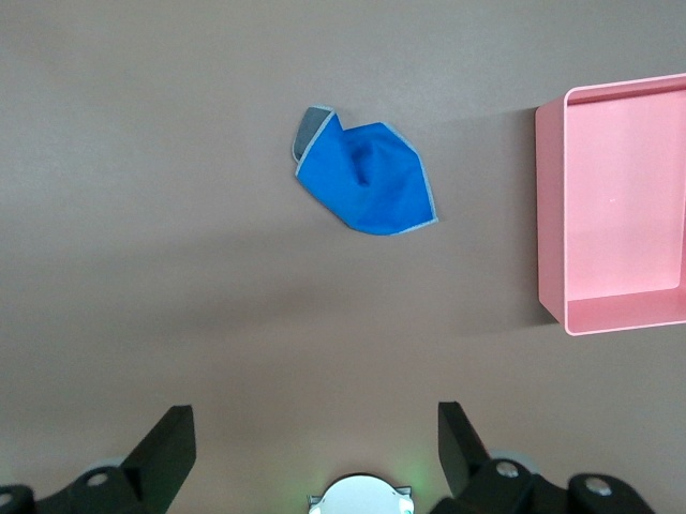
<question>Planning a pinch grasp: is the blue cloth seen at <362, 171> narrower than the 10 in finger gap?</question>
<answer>yep</answer>
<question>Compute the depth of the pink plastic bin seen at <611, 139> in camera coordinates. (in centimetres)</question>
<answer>59.5 cm</answer>
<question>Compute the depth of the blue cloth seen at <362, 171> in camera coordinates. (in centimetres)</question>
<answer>56.7 cm</answer>
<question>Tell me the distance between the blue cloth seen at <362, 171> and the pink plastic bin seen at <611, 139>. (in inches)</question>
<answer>14.4 in</answer>
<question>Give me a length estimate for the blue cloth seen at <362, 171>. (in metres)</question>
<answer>0.235 m</answer>
